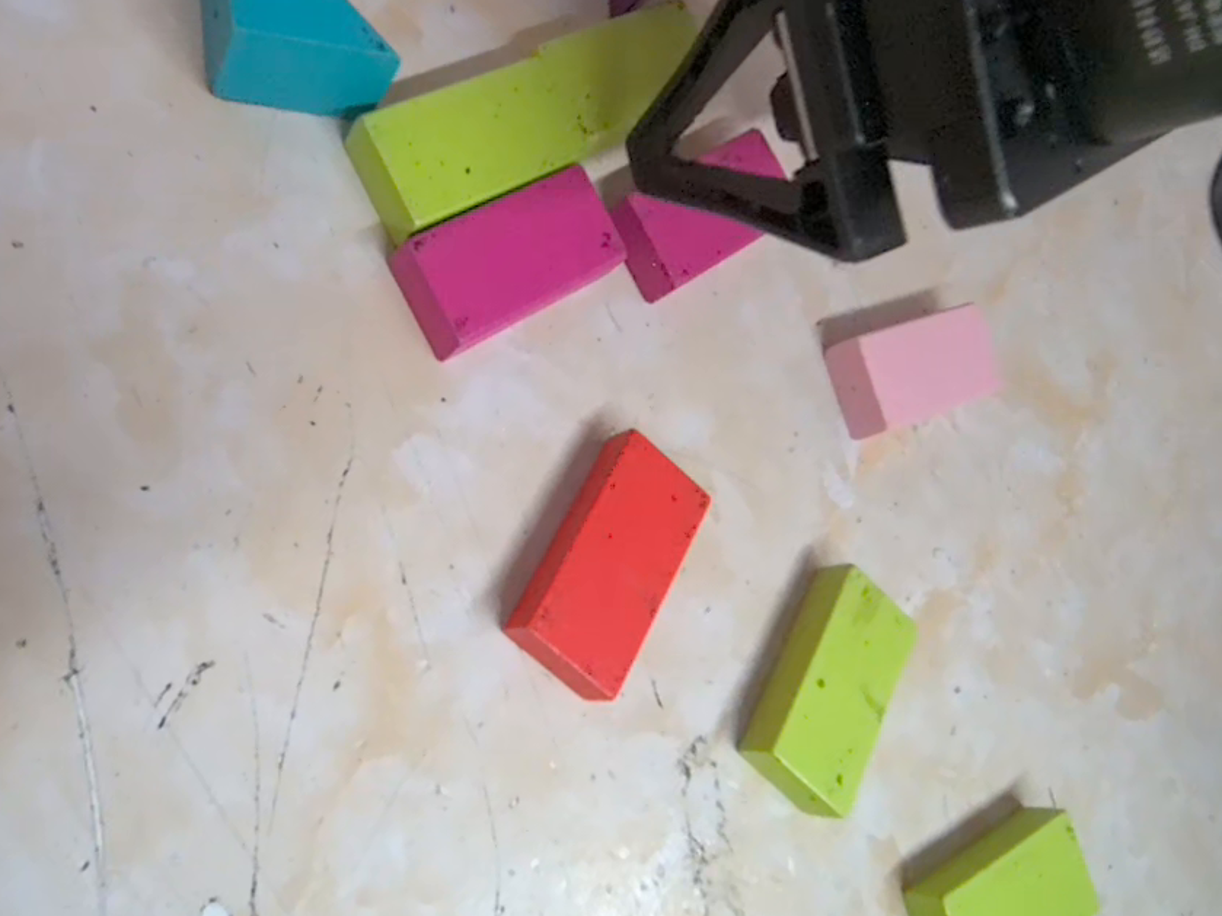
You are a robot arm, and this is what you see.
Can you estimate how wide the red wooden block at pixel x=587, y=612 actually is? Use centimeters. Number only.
3.3
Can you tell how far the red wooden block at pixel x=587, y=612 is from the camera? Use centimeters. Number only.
24.3
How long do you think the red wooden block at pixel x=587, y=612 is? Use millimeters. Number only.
62
